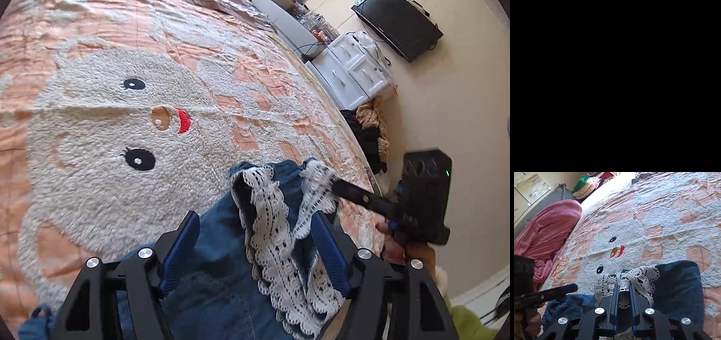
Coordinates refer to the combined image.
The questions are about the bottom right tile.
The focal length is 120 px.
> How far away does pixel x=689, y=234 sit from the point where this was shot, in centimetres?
20cm.
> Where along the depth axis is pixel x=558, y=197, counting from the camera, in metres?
1.80m.
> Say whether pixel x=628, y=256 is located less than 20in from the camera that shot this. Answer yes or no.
Yes.
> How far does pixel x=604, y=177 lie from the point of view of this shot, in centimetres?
198cm.
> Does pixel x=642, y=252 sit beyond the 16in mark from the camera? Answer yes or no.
No.
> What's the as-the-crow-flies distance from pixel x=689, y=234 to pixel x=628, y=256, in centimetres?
15cm.
